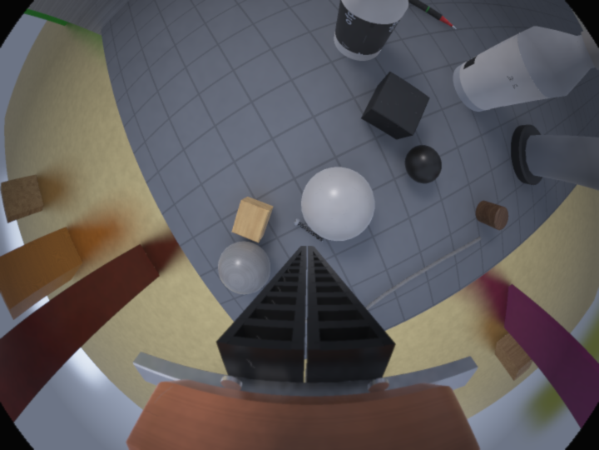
the bolt at (308, 230) depth estimate:
0.231 m
measured distance the spot at pixel (312, 216) to the bottle at (366, 26):
0.169 m
measured depth of the bottle at (366, 26):
0.116 m
the ball at (338, 203) depth (from camera):
0.160 m
distance from camera to the block at (252, 218):
0.210 m
